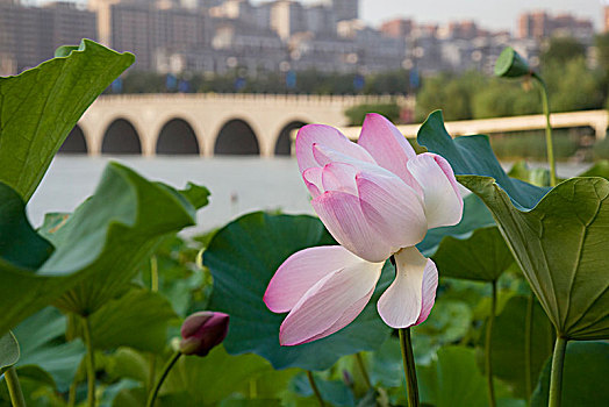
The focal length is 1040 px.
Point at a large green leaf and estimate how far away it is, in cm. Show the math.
Location: (250, 281)
Endpoints: (217, 233), (350, 354)
Apparent size = √((350 - 217)² + (354 - 233)²) = 180 px
True size ≈ 28.0 cm
Distance from the camera = focal length · true size / apparent size = 1040 · 28.0 / 180 = 161.8 cm
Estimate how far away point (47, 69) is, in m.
1.53
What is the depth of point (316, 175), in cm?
151.4
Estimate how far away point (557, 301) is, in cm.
154.0
